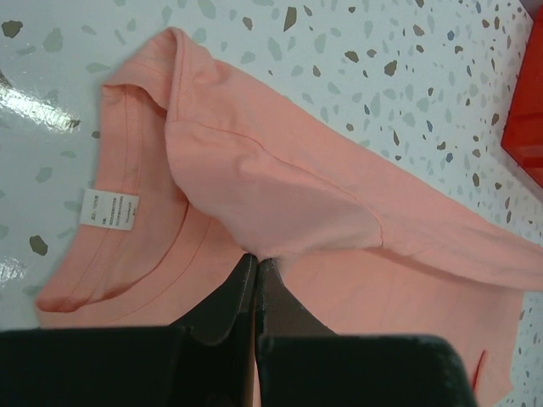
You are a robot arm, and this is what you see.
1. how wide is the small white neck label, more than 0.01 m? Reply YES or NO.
YES
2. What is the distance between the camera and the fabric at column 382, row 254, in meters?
0.37 m
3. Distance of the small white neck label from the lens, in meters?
0.23 m
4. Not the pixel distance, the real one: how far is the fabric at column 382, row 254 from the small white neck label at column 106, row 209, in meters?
0.28 m
